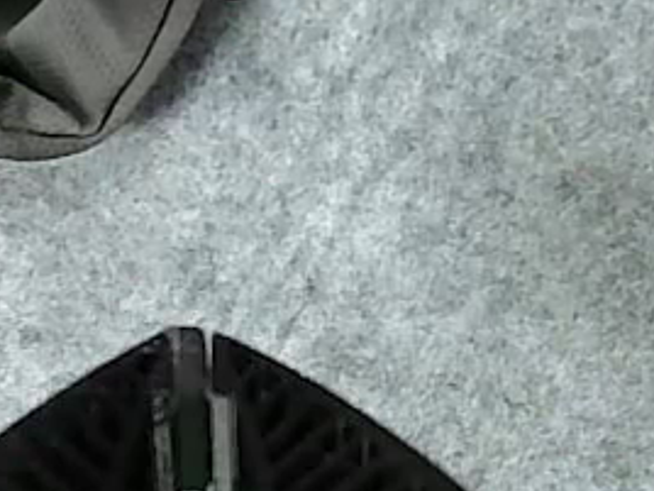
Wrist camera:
Could you check if point [377, 94] is closer to the camera than 0.3m?
yes
How far are point [225, 150] and point [123, 47] from each other (metres)? Leave out the unit.
0.032
If you measured from the camera, would point [123, 47] or point [281, 433] be closer?
point [281, 433]
Does the camera see point [438, 333] at a greater distance than point [172, 433]?
yes
Quick one: depth of point [433, 223] (metres)? Leave out the unit.
0.208
Camera distance of point [225, 150] (metres)? Leave out the unit.
0.205
